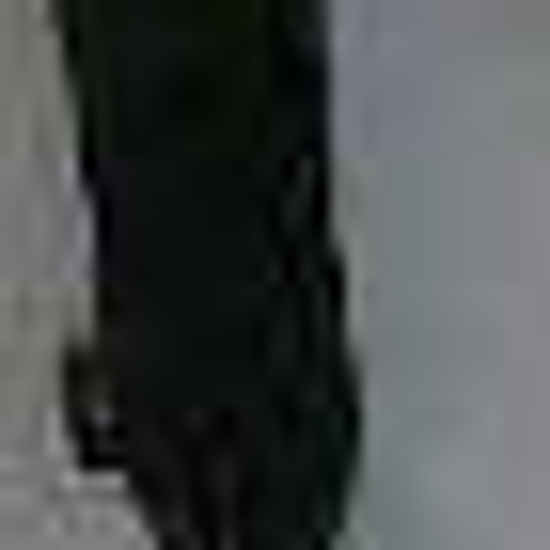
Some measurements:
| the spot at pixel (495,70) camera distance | 272 mm |
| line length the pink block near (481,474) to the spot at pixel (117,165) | Pink block not found |
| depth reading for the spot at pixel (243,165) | 183 mm |
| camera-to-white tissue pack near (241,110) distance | Not visible |
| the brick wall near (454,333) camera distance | Not visible |
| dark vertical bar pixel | (212,243) |
